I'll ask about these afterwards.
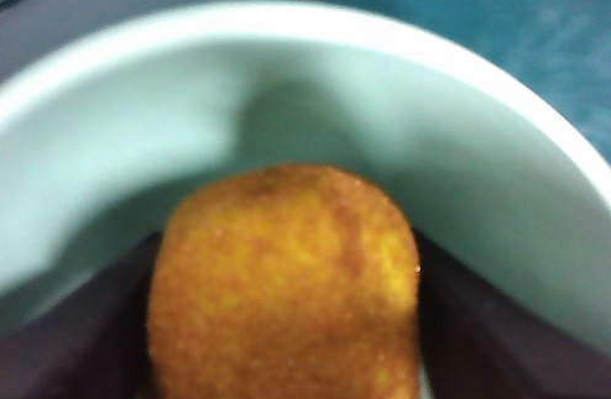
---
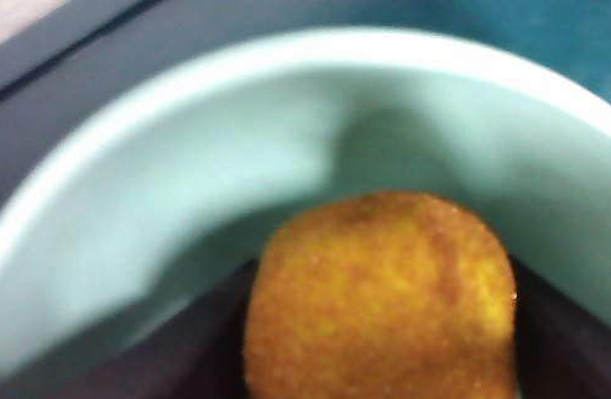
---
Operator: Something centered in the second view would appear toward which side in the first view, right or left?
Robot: Left
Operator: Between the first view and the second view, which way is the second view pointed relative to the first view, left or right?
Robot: Left
